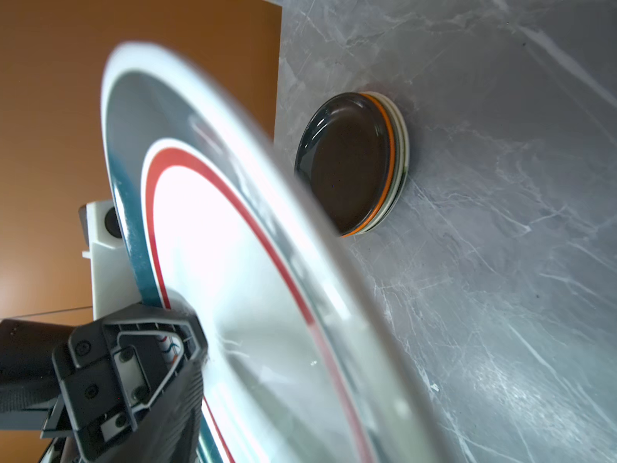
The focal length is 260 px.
sensor-to-spot at (321, 156) distance: 337 millimetres.
sensor-to-spot at (435, 23) distance: 243 millimetres.
sensor-to-spot at (159, 346) distance: 149 millimetres.
sensor-to-spot at (178, 39) distance: 456 millimetres.
sensor-to-spot at (331, 55) distance: 367 millimetres.
